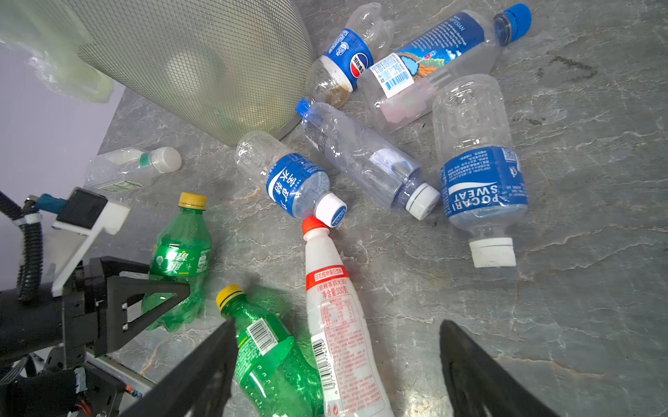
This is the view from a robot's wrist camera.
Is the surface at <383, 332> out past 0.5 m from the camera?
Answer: nope
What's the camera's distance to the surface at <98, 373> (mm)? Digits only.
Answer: 349
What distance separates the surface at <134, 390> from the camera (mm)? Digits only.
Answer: 332
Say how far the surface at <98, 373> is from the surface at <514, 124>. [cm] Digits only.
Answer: 63.8
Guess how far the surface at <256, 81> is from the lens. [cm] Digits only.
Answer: 28.0
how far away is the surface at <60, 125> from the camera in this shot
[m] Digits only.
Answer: 0.534
